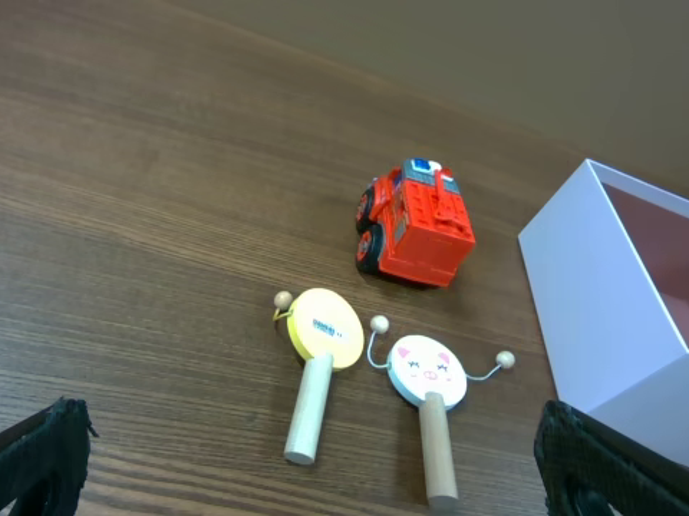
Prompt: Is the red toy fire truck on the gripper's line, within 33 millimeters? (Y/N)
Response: N

